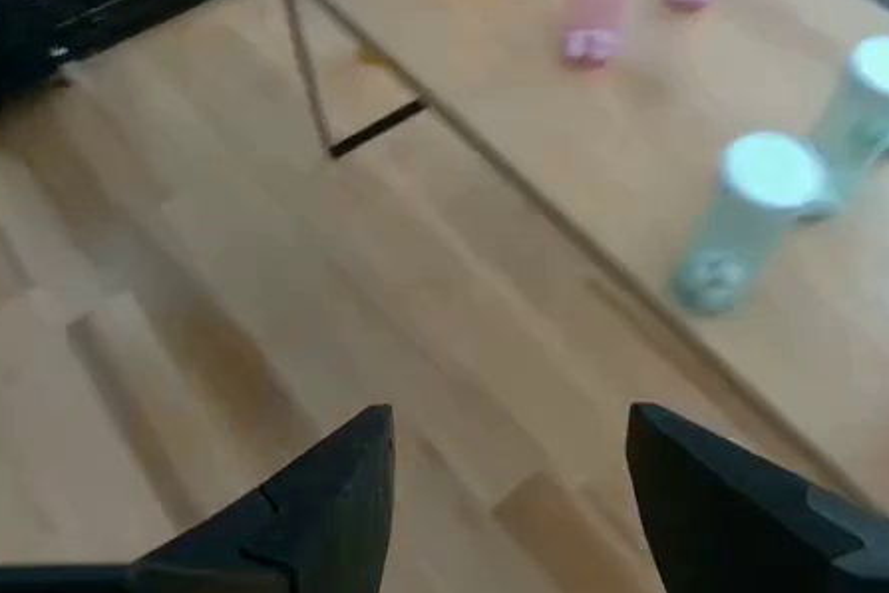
If someone said the pink bottle at (x=599, y=50) is nearer the camera than the white cap at (x=772, y=166), would they be right or wrong?
Answer: wrong
From the camera's spot, on which side of the pink bottle at (x=599, y=50) should I tell someone to look for the white cap at (x=772, y=166), right or left?
Answer: right
In image terms, which way, left or right, should the gripper shift to go from the white cap at (x=772, y=166) over to the pink bottle at (x=599, y=50)?
Answer: left
After rotating the image 180 degrees, would the white cap at (x=772, y=166) be shown lower than the pink bottle at (x=599, y=50)?
Answer: no
If depth is the z coordinate along the optical axis, pointing away from the lens, is the depth of the white cap at (x=772, y=166) higher than that of the pink bottle at (x=599, y=50)?
Answer: no
